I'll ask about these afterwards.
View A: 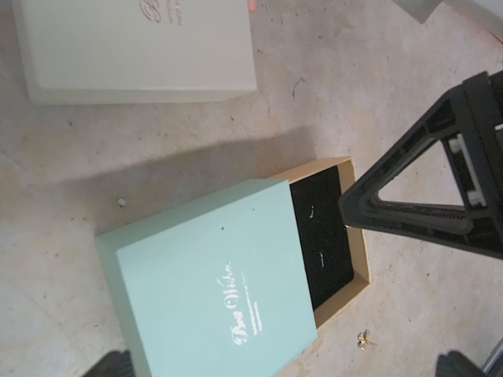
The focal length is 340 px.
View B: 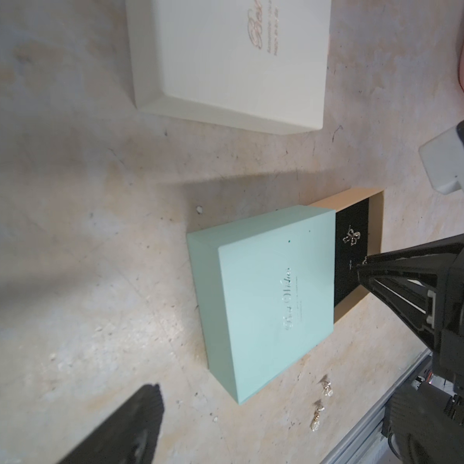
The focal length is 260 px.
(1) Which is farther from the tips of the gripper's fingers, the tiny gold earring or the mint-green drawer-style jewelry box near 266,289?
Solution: tiny gold earring
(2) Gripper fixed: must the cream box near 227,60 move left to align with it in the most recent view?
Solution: no
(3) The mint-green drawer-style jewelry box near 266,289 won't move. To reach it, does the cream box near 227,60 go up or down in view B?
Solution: down
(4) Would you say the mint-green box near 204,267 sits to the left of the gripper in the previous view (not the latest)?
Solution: yes
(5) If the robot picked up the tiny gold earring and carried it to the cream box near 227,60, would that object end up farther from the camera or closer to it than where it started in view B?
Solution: closer
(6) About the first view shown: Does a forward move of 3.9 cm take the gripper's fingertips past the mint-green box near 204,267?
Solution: no
